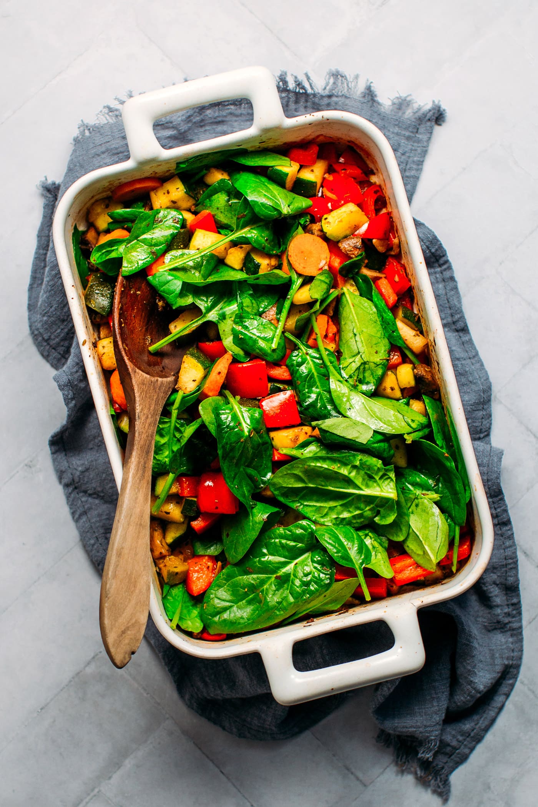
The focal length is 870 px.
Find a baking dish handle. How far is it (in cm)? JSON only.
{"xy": [348, 671], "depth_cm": 51.0}
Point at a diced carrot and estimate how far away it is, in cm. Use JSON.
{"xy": [135, 189], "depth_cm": 54.4}
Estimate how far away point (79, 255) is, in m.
0.547
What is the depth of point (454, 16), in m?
0.639
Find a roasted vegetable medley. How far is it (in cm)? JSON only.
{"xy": [283, 389], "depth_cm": 54.9}
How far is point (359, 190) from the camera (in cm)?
55.7
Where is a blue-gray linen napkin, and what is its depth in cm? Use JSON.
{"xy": [452, 625], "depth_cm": 62.4}
